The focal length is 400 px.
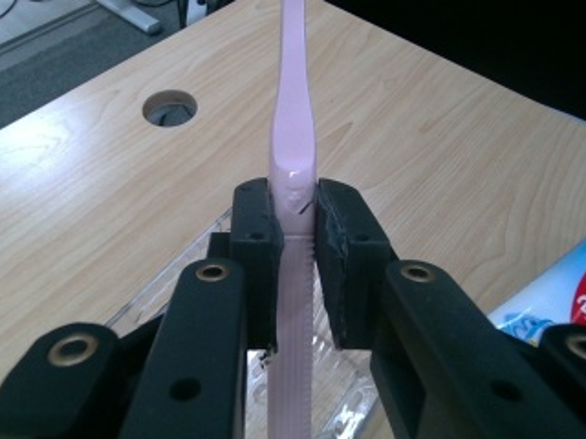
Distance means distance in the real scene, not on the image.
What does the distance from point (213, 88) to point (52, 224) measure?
18.7cm

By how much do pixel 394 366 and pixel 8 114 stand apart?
1.430 metres

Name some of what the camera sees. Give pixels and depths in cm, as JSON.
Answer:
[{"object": "pale pink toothbrush", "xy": [292, 138], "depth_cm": 9.6}]

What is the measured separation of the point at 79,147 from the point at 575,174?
419 millimetres

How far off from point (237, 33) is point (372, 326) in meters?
0.412

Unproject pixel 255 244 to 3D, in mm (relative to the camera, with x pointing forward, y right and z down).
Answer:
(79, -8, 5)

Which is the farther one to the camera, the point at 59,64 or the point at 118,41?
the point at 118,41

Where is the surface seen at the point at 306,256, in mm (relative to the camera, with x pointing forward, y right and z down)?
(99, 3, 9)

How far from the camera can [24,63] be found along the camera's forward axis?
1275 mm

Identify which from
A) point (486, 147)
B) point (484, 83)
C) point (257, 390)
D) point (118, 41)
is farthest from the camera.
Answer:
point (118, 41)

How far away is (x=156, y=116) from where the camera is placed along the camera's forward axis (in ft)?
1.174

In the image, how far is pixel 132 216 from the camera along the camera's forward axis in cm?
28.7

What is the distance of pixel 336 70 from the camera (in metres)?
0.401

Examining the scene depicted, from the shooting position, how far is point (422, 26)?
20.70 inches

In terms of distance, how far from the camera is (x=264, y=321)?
0.271 ft

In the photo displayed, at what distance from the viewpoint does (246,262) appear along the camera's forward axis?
8.0 centimetres

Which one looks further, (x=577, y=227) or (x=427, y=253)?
(x=577, y=227)

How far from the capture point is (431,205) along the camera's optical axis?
0.318 metres
